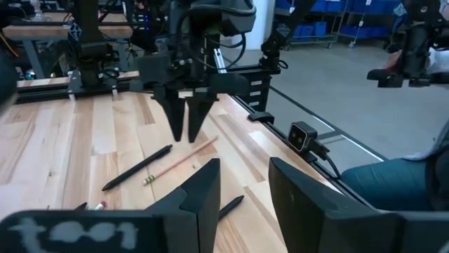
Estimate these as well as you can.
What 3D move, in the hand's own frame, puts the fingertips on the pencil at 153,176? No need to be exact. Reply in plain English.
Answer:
To get to the pencil at 153,176: 5 inches to the left, 6 inches down and 9 inches forward.
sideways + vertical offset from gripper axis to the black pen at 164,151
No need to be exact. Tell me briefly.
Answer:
You'd move 5 inches to the left and 5 inches down.
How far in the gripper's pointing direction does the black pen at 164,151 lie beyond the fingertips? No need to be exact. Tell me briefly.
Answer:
11 inches along the approach axis.
